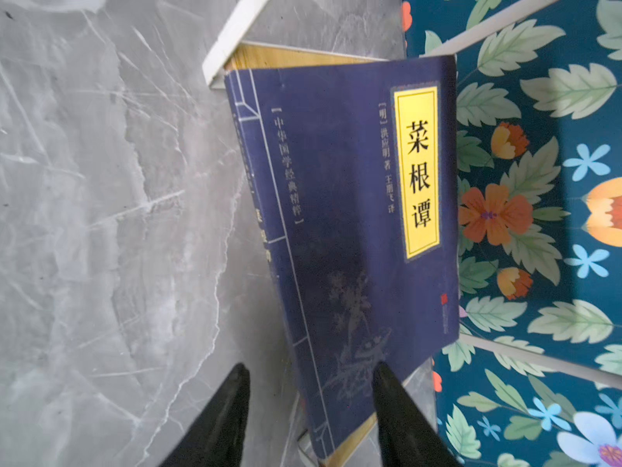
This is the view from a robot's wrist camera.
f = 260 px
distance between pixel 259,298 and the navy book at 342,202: 0.106 m
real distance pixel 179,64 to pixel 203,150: 0.050 m
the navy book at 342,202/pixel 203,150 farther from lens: pixel 203,150
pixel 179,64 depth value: 0.159 m
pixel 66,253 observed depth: 0.130 m
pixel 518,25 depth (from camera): 0.270 m
